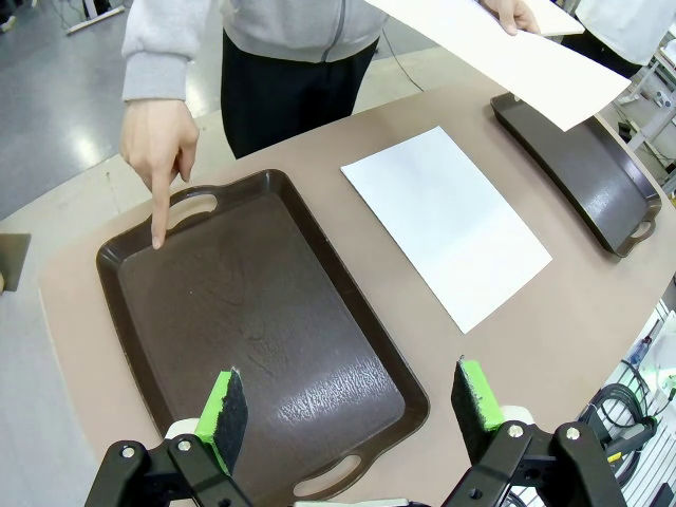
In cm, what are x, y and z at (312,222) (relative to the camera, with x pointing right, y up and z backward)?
(-3.3, 4.4, -48.9)

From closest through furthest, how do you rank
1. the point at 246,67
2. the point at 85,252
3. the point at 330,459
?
the point at 330,459, the point at 85,252, the point at 246,67

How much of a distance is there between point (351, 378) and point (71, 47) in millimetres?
2958

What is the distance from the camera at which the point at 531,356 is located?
1.547 ft

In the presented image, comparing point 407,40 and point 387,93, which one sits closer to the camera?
point 387,93

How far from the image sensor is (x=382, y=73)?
6.756ft

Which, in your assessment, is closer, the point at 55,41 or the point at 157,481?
the point at 157,481

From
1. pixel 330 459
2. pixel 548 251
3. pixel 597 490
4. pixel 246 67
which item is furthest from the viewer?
pixel 246 67

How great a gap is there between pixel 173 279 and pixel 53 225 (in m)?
1.419

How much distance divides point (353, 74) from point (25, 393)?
1598 millimetres

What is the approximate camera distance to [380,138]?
60.1 centimetres

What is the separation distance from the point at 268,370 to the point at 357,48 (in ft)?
1.981

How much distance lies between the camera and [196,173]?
158.4cm

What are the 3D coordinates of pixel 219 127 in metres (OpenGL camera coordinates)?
(-0.577, 0.628, -1.721)

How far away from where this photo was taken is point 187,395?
39.8 cm

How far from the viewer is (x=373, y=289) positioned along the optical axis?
487mm

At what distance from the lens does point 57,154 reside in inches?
60.69

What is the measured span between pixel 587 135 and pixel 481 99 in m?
0.273

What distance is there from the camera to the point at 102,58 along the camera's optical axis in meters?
1.896

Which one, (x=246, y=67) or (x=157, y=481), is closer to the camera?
(x=157, y=481)

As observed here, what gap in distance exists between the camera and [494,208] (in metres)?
0.570

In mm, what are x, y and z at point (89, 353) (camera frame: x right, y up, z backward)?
(-319, -124, -406)

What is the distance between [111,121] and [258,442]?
191.3 centimetres
